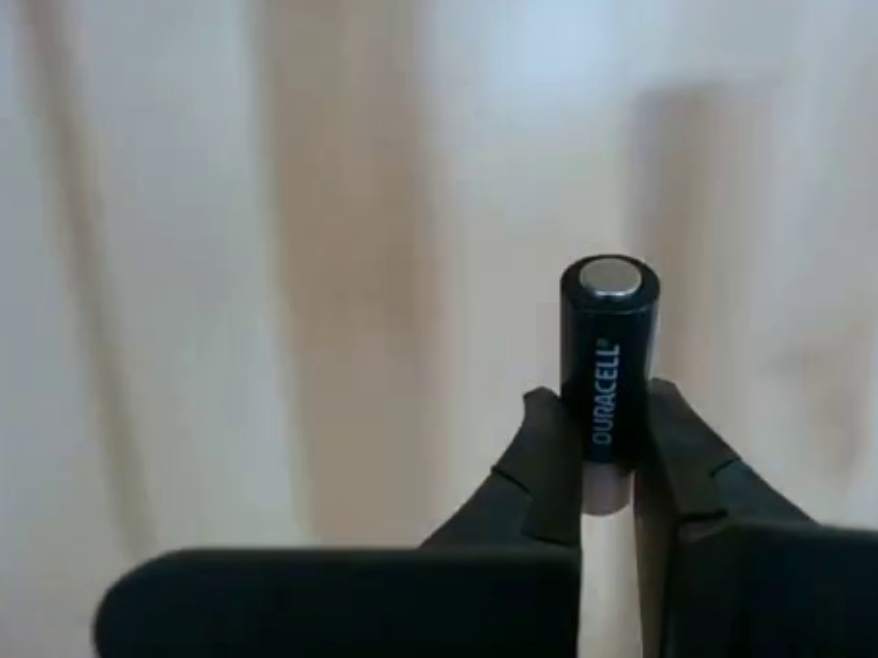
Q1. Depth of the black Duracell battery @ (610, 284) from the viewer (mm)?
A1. 84 mm

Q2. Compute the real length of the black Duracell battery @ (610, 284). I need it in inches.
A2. 1 in

